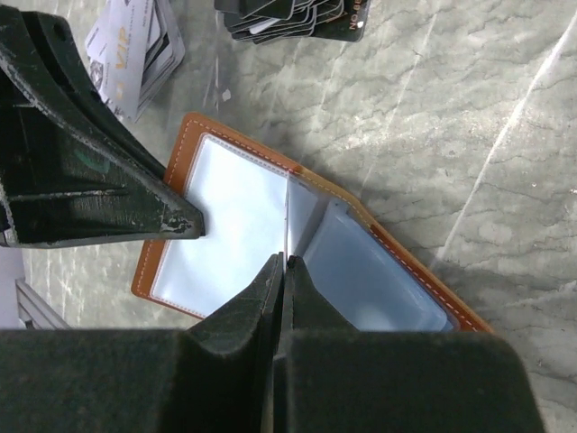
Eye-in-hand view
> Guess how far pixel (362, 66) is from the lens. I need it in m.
Pixel (362, 66) sits about 0.153 meters away.
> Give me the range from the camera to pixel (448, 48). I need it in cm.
Maybe 12.9 centimeters.
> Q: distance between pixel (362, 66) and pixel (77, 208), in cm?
Around 14.2 centimeters, point to point.
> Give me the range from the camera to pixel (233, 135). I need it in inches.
Approximately 6.8 inches.
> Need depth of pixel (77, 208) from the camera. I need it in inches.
The depth is 7.2 inches.
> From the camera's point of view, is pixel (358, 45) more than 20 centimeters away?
No.
